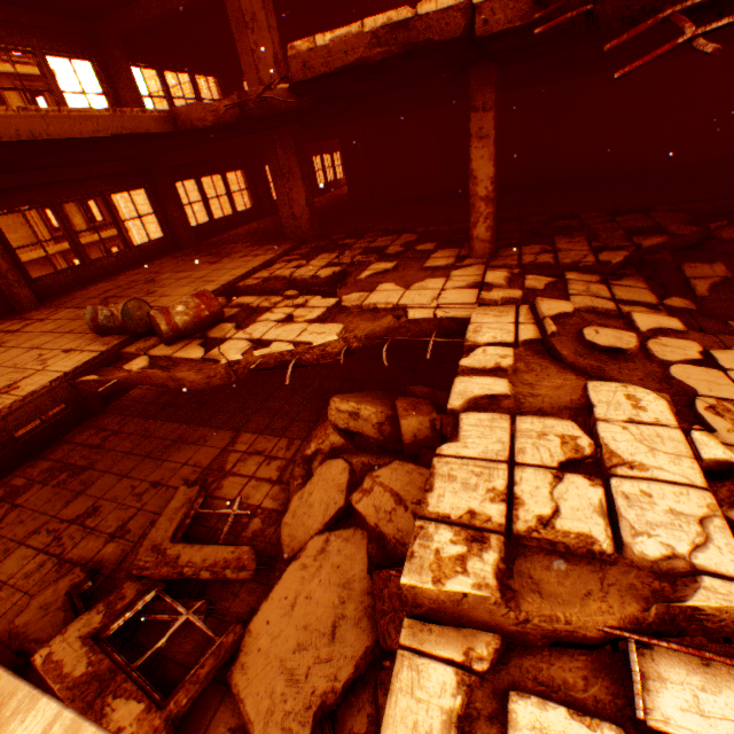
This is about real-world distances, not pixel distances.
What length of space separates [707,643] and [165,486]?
773cm

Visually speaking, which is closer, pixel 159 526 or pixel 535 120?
pixel 159 526

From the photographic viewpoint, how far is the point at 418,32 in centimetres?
369

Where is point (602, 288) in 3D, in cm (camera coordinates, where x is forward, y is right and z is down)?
(510, 327, -109)

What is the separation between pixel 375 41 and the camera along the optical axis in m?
3.84

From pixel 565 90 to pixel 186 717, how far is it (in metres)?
15.7

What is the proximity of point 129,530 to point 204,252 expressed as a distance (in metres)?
7.89

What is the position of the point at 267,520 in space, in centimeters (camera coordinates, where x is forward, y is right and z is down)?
(605, -163, 252)

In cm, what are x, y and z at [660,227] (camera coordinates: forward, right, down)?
(645, 515, -245)

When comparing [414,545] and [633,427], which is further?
[633,427]

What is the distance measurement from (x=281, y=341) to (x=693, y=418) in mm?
4341

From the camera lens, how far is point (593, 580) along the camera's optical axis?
192 centimetres

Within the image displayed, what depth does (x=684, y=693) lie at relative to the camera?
1.64 metres

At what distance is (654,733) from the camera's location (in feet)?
5.18

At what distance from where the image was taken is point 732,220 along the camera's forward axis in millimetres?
6406

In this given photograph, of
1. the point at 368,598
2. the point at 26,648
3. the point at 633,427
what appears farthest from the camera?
the point at 26,648

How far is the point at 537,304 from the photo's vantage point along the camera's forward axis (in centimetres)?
448

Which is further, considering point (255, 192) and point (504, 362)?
point (255, 192)

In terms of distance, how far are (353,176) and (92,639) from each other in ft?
47.4

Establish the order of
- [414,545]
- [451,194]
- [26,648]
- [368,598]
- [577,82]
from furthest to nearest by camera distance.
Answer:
[451,194]
[577,82]
[26,648]
[368,598]
[414,545]

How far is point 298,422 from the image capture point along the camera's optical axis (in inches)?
321

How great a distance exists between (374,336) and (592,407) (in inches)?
110

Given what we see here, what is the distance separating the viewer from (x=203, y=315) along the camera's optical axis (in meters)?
5.50
